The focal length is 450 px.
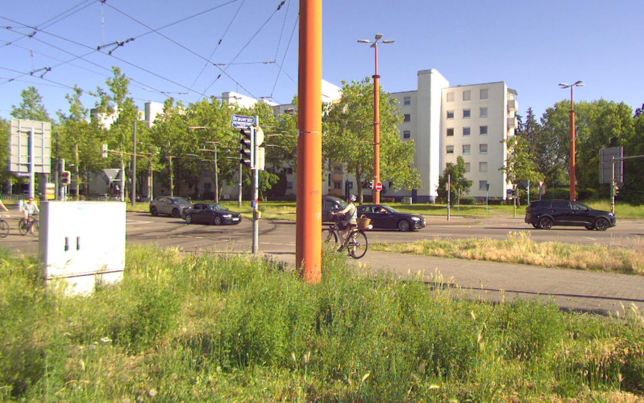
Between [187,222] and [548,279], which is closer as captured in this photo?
[548,279]

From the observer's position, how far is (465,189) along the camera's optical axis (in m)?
60.2

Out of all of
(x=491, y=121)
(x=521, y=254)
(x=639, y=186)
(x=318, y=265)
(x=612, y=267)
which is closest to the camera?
(x=318, y=265)

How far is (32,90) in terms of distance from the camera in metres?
56.3

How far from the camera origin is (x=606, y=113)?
73.2 meters

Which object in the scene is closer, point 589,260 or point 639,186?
point 589,260

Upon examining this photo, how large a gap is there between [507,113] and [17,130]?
6858 centimetres

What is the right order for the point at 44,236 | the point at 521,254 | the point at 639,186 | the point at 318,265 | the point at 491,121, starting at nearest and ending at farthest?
the point at 44,236, the point at 318,265, the point at 521,254, the point at 639,186, the point at 491,121

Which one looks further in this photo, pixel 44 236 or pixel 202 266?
pixel 202 266

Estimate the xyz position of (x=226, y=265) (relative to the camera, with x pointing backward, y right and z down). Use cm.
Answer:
(-786, -165, 107)

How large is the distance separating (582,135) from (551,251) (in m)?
76.9

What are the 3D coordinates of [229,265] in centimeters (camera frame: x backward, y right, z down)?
(-786, -160, 107)

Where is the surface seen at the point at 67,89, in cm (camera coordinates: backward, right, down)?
(-5096, -2867, -1215)

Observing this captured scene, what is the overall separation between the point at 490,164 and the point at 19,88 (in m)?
65.4

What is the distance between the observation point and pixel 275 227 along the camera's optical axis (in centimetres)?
2398

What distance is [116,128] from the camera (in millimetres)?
45215

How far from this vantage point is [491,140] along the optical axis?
69.2 m

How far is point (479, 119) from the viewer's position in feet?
230

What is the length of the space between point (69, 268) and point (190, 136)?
57.0 metres

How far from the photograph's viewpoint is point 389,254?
12.0 meters

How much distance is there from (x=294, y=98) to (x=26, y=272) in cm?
474

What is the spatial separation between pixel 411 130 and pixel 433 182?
16.3 m

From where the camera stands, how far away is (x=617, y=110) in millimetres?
74384
